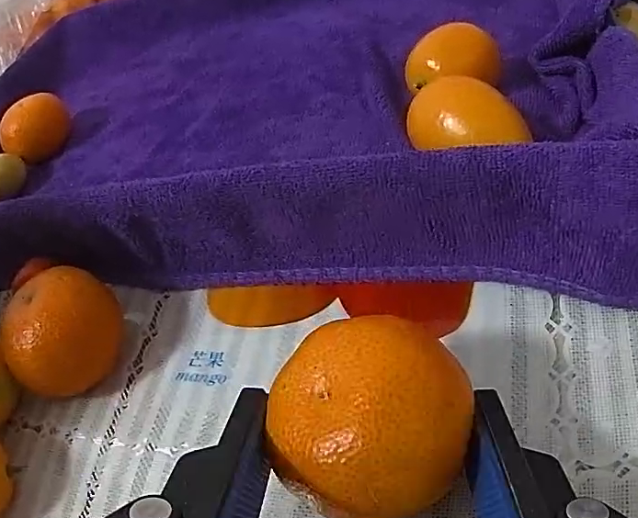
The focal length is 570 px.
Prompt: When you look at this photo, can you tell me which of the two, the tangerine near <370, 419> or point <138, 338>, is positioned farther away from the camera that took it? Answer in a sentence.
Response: Between point <138, 338> and the tangerine near <370, 419>, the one that lies farther from the camera is point <138, 338>.

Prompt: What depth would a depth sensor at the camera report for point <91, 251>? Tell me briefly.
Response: Point <91, 251> sits 18 cm from the camera.

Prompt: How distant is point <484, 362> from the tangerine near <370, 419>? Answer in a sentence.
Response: The actual distance between the tangerine near <370, 419> and point <484, 362> is close to 5 cm.

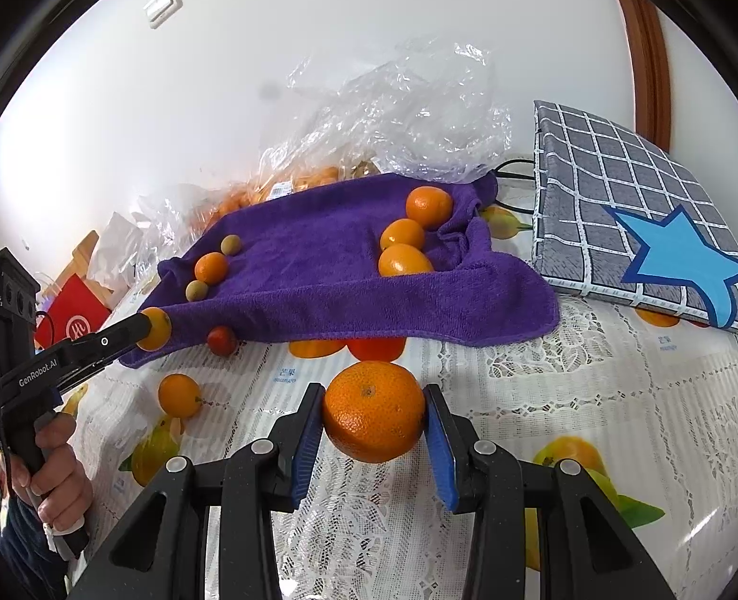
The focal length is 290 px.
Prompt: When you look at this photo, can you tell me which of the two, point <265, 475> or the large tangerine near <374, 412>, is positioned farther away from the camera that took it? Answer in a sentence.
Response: Between the large tangerine near <374, 412> and point <265, 475>, the one that lies farther from the camera is the large tangerine near <374, 412>.

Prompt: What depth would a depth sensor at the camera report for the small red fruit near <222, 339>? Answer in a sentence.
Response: The small red fruit near <222, 339> sits 20 cm from the camera.

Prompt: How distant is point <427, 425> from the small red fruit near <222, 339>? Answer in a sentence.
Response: The actual distance between the small red fruit near <222, 339> and point <427, 425> is close to 17 cm.

